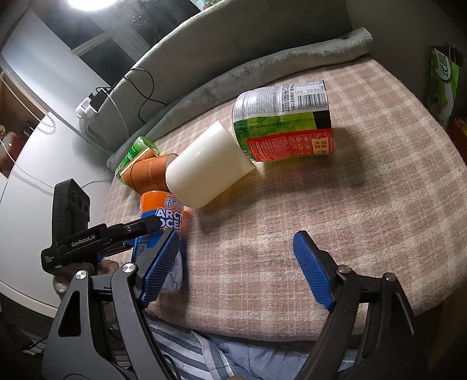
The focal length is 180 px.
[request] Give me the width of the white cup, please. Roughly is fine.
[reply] Roughly 65 mm
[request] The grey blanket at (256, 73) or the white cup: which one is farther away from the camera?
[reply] The grey blanket
